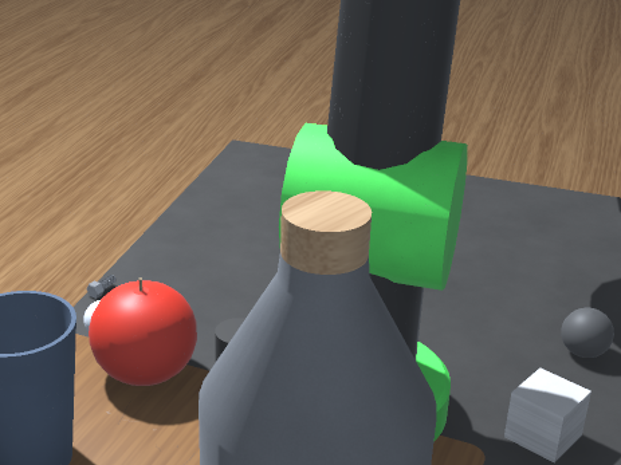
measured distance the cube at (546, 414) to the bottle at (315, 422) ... 39.2 centimeters
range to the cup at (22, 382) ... 60.3 centimeters
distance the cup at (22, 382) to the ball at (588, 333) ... 43.1 centimeters
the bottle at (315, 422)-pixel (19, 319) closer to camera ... the bottle at (315, 422)
